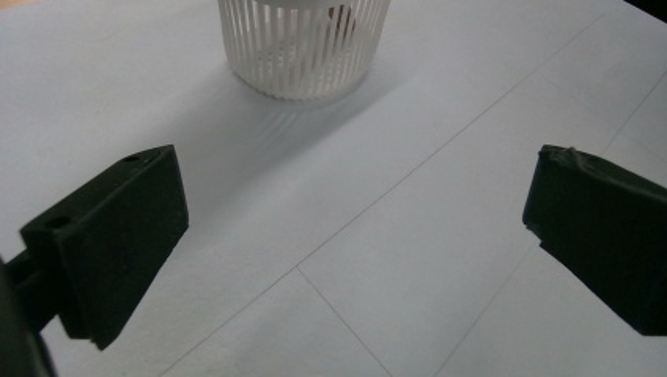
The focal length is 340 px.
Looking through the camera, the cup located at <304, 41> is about 21 centimeters away.
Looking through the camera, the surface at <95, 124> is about 22 centimeters away.
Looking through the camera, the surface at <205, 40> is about 28 centimeters away.
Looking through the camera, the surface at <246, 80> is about 26 centimeters away.
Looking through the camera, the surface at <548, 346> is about 20 centimeters away.
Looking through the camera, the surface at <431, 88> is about 29 centimeters away.
